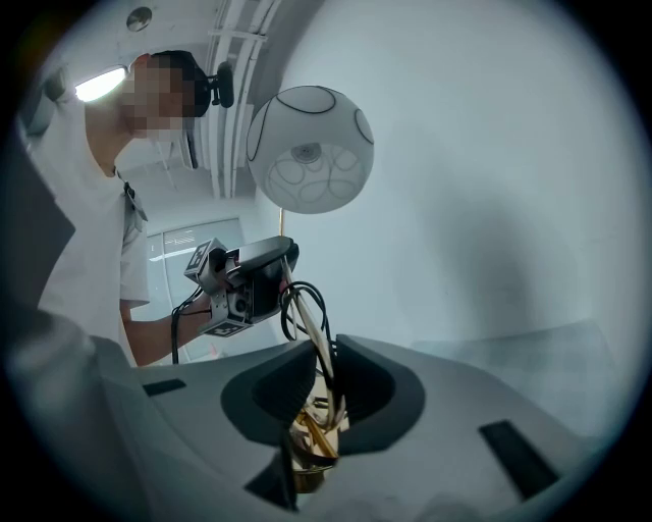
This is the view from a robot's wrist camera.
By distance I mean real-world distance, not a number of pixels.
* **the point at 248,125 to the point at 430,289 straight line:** 6.8 ft
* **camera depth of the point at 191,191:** 5.7 ft
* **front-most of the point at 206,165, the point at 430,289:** the point at 430,289
